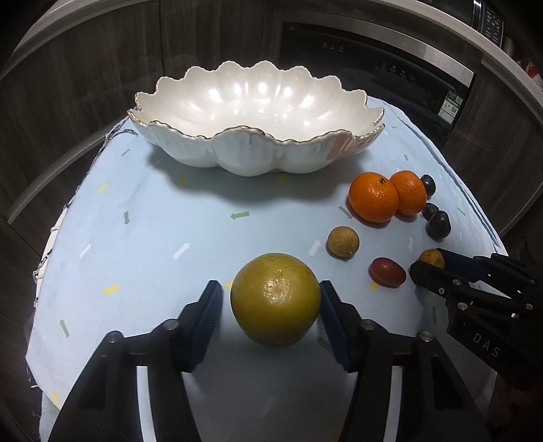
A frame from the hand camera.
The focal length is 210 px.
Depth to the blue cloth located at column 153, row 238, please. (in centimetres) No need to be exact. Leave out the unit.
14

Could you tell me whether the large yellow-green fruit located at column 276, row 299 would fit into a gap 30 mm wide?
No.

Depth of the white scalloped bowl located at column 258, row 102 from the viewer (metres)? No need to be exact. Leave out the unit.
0.28

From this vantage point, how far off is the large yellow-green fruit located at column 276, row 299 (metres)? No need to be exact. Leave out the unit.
0.09

